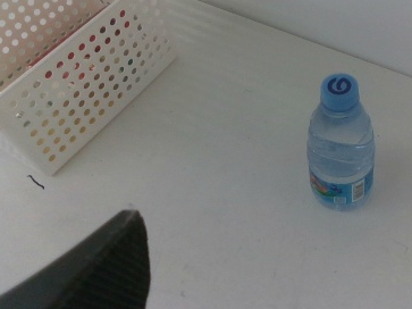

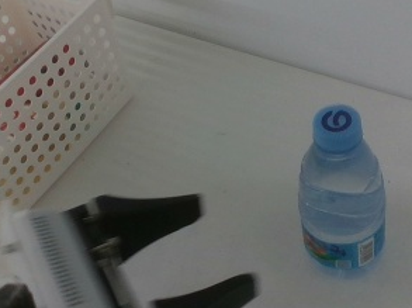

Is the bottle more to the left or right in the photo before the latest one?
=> right
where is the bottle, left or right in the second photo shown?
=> right
